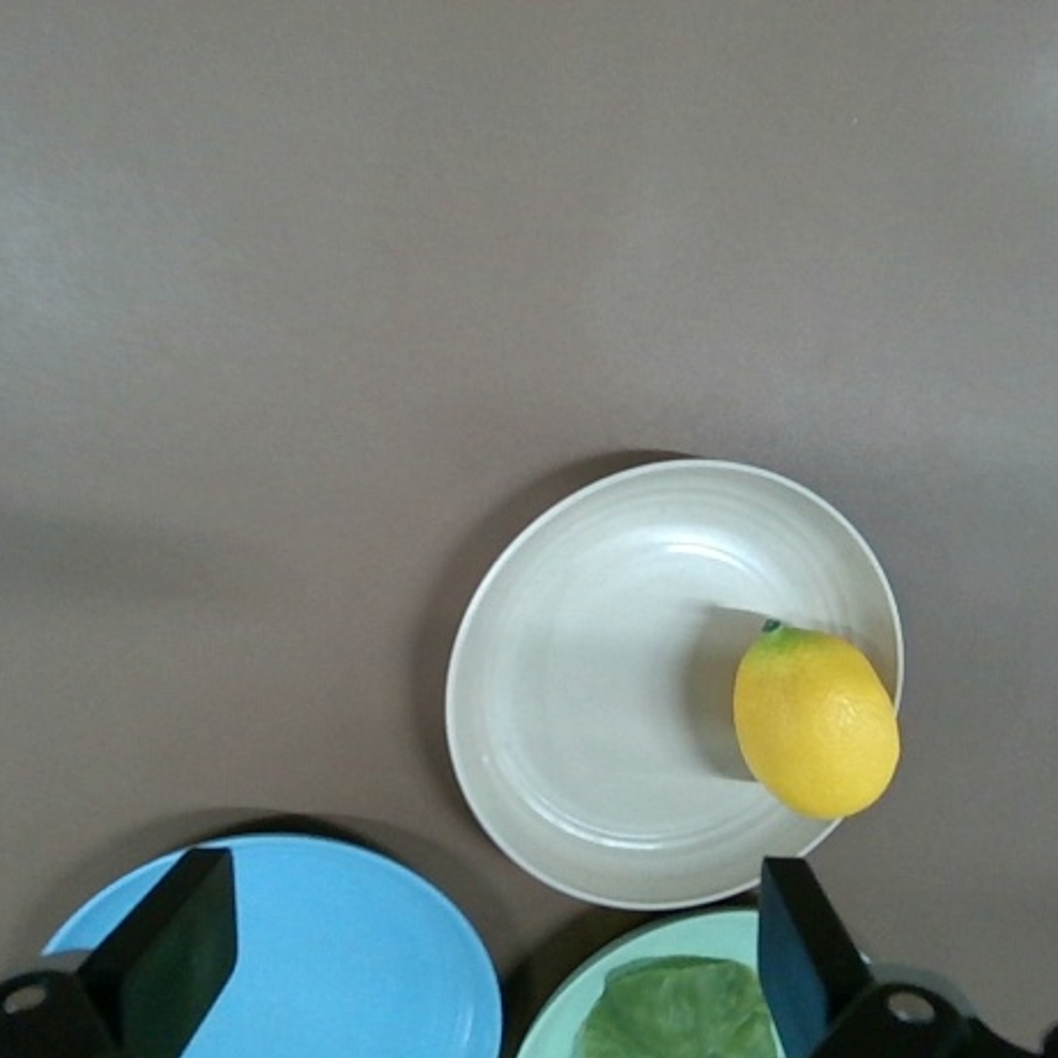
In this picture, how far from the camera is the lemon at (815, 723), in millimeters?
about 343 mm
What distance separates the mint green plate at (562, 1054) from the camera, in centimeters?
about 41.5 cm
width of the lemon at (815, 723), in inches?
about 2.6 in
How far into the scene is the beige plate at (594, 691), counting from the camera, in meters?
about 0.382 m
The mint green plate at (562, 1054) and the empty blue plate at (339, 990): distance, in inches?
about 4.3 in
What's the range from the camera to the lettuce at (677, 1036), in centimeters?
about 41.9 cm
